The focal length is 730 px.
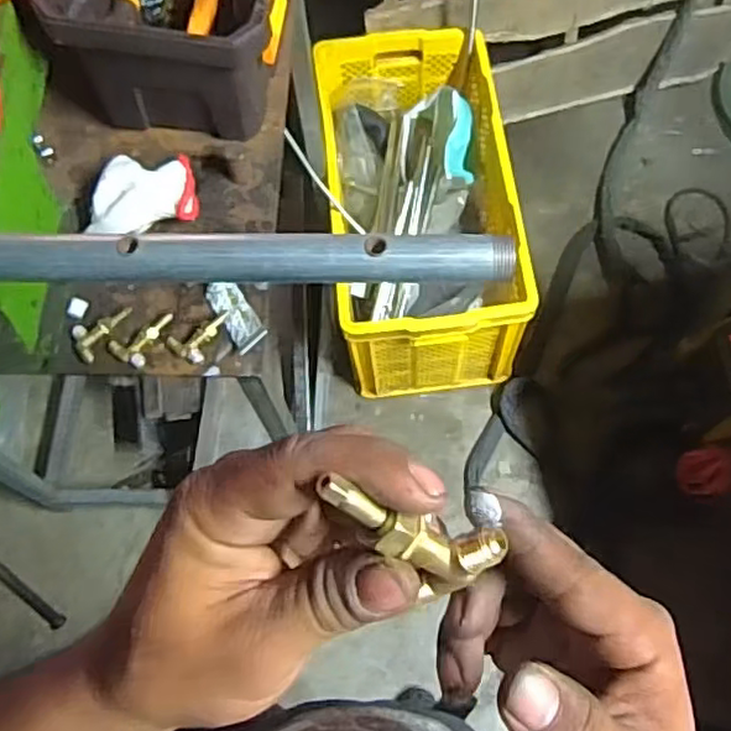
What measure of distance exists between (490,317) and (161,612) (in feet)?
3.576

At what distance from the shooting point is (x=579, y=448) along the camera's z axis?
4.971 ft

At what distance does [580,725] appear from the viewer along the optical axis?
201 mm

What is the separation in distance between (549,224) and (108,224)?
118.7cm

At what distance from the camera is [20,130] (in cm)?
71.1

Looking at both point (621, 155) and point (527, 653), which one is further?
point (621, 155)

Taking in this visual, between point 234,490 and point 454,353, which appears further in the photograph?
point 454,353

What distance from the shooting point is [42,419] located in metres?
1.536

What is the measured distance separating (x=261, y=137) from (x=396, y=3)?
81.2 cm

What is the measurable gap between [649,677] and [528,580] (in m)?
0.053

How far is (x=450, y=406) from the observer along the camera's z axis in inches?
60.26

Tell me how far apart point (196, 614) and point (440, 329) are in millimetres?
1054

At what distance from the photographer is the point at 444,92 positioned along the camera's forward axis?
1457 millimetres

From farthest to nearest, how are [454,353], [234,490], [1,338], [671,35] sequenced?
[671,35], [454,353], [1,338], [234,490]

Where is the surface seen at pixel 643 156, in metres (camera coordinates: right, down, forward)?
(0.697, -0.520, 1.786)

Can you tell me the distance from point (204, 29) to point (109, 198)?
203mm

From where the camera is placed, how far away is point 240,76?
0.736 metres

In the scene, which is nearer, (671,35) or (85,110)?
(85,110)

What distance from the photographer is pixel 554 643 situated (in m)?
0.263

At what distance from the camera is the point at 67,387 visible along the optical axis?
1.475m

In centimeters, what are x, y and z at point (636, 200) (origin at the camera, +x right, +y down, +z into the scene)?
(66.4, -40.0, 174.3)

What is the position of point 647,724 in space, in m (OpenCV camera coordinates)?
(0.092, 0.117, 0.225)

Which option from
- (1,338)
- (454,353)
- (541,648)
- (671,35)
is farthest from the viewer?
(671,35)
